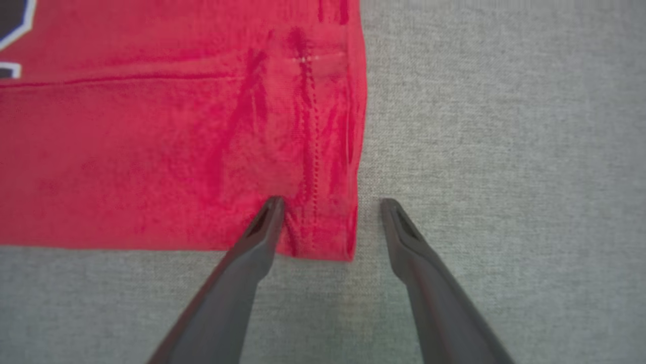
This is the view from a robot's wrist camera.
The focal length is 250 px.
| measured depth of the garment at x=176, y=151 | 99 millimetres. |
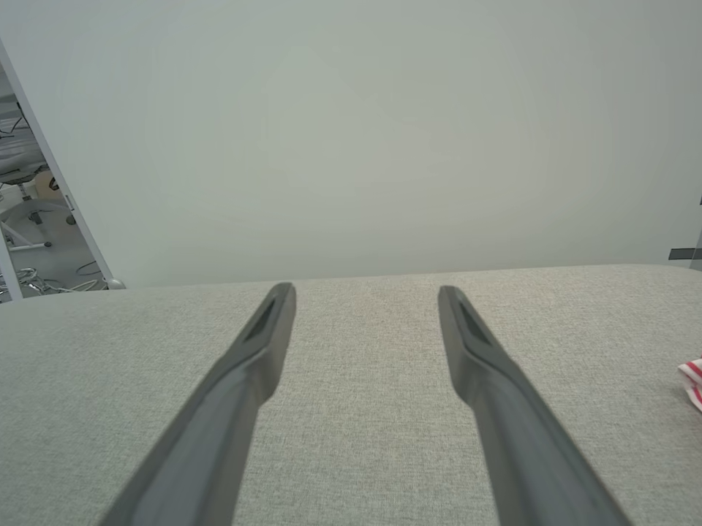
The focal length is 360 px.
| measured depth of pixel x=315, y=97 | 565 millimetres. |
